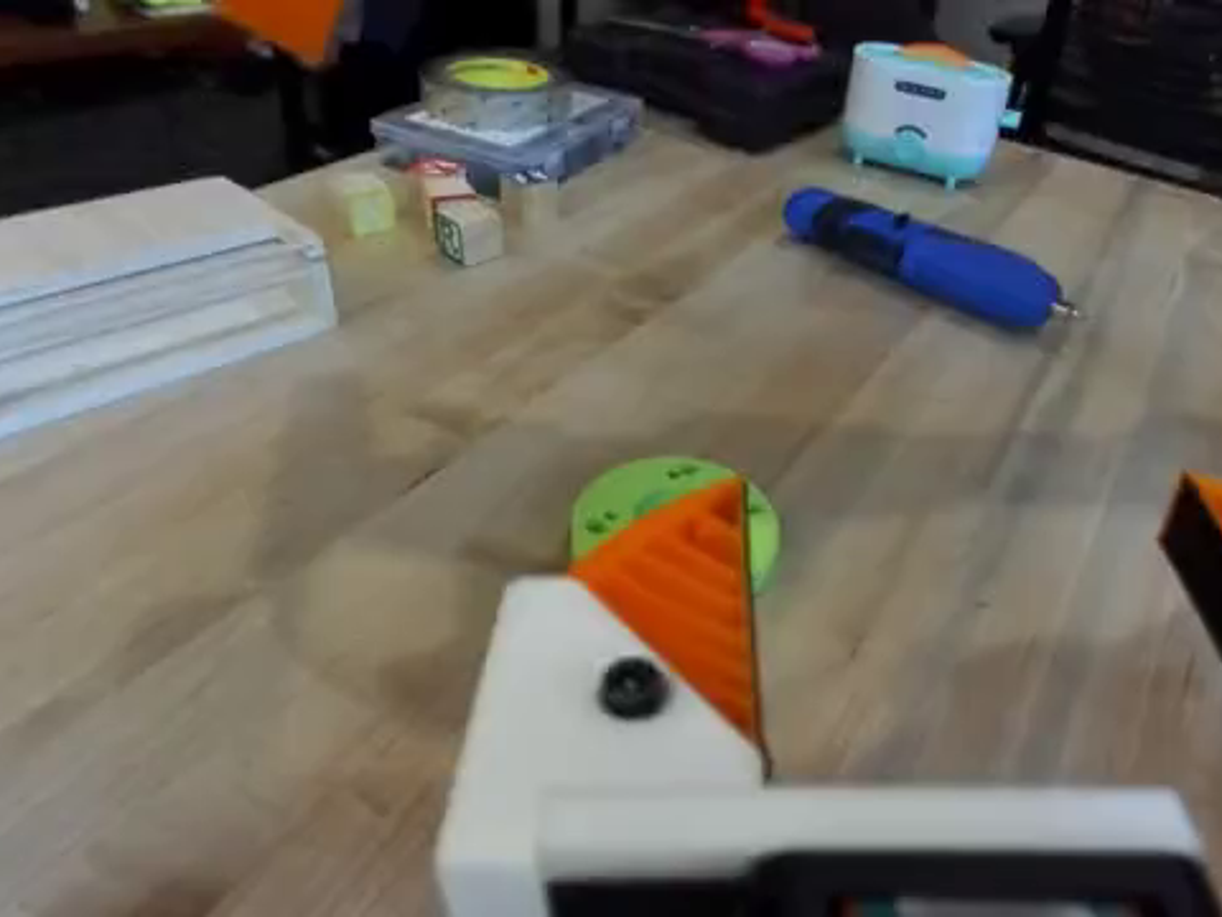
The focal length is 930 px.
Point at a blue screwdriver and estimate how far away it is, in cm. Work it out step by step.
Location: (925, 255)
Edges: (914, 294), (942, 228)
Apparent size = √((942 - 914)² + (294 - 228)²) = 72 px
True size ≈ 4.6 cm
Depth = focal length × true size / apparent size = 930 × 4.6 / 72 = 59.4 cm
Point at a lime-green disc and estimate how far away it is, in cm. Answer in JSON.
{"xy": [630, 490], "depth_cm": 40.7}
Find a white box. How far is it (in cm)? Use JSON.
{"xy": [113, 291], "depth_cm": 45.0}
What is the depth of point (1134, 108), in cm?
167.2
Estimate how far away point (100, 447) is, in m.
0.421
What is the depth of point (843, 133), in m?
0.816
